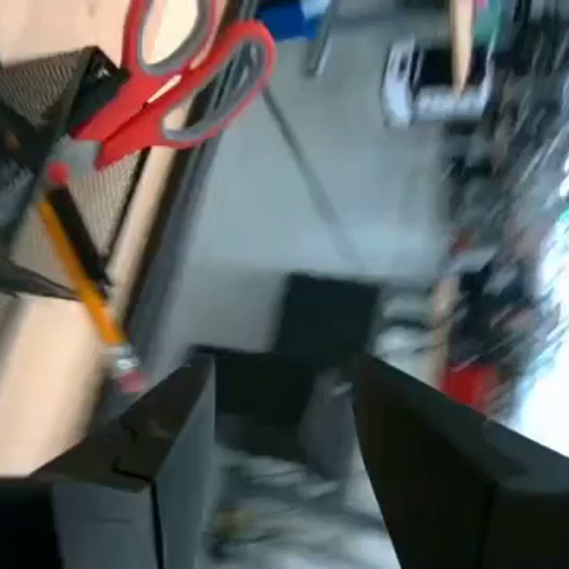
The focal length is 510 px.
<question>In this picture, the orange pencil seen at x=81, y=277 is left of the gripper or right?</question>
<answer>left</answer>
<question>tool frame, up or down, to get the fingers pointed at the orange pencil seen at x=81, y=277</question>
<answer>down</answer>
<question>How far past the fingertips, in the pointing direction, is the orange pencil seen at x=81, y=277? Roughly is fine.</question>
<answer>approximately 12 cm</answer>
